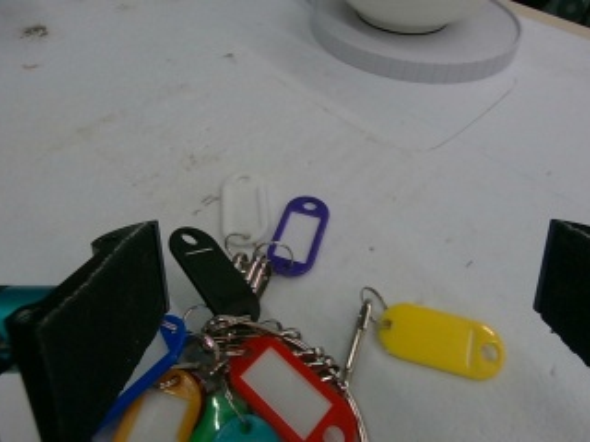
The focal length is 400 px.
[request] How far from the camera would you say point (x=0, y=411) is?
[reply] Approx. 13.4 centimeters.
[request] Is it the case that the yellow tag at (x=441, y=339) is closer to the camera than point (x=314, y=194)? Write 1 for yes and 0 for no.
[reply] 1
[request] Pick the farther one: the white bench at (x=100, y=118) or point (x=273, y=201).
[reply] The white bench at (x=100, y=118).
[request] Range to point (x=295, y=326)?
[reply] Approx. 15.9 centimeters.
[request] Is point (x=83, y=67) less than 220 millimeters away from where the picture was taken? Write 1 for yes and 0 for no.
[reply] 0
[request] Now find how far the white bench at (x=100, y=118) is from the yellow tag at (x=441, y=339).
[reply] Approx. 22.4 centimeters.
